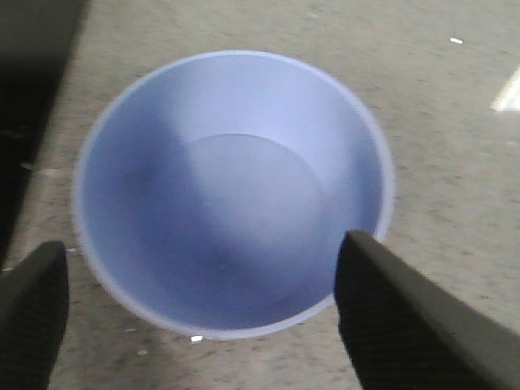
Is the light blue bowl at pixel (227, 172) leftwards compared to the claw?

No.

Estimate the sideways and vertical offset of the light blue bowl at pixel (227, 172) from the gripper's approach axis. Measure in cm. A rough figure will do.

Right by 2 cm, down by 6 cm.

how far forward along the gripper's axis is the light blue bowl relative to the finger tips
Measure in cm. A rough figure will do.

Approximately 18 cm.

